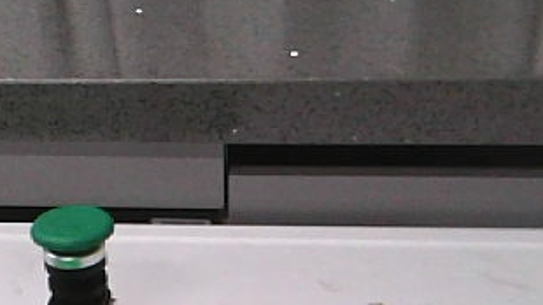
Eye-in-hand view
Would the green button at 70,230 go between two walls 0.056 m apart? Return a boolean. true
